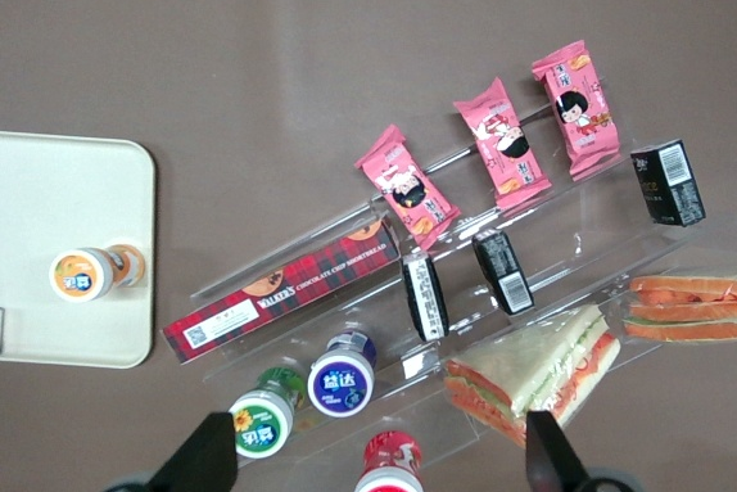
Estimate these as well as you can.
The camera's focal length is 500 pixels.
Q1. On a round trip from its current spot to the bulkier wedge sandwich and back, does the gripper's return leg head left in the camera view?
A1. yes

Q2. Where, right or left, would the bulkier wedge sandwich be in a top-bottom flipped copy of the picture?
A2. right

